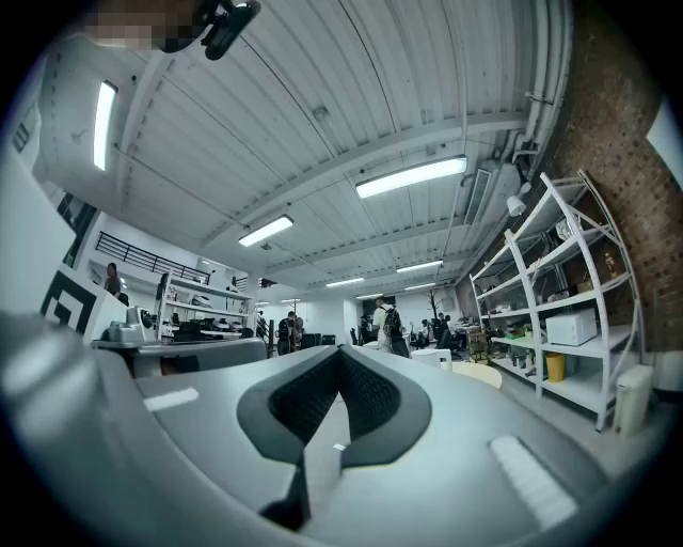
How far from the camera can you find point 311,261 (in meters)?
3.928

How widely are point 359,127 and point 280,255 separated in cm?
325.9

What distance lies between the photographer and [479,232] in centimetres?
308.7

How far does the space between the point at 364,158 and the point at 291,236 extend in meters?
2.126

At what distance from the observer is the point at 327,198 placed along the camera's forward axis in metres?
2.241

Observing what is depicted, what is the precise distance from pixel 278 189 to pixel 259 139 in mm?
689

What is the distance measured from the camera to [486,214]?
2.055 m

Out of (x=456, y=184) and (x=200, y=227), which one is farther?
(x=200, y=227)

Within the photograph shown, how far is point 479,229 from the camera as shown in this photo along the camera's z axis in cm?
296.6

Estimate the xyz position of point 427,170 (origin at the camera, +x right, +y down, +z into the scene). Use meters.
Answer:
(0.851, -0.997, 1.360)

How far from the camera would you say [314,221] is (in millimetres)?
2734

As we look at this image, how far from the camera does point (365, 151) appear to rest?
1.422 meters

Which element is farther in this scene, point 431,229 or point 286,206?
point 431,229

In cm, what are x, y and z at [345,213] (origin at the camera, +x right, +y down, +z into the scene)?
(4.7, -93.5, 257.2)

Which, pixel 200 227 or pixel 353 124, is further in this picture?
pixel 200 227

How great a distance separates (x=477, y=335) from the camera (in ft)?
8.795

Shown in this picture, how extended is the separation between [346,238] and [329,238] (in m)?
0.355

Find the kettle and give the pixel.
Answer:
[440,358]
